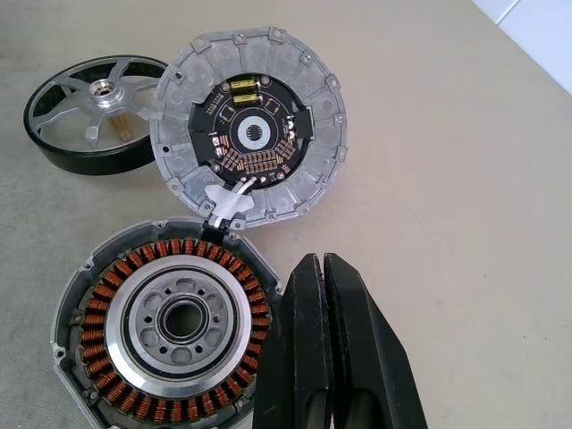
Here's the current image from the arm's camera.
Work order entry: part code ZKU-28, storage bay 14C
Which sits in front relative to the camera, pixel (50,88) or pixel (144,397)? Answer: pixel (144,397)
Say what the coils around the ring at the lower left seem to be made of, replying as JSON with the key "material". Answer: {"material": "copper"}
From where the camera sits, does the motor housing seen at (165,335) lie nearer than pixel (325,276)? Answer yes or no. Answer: no
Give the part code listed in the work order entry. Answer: Part code ZKU-28
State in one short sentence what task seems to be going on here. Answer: A motor appears to be being taken apart or put together.
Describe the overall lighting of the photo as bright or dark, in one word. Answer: Bright
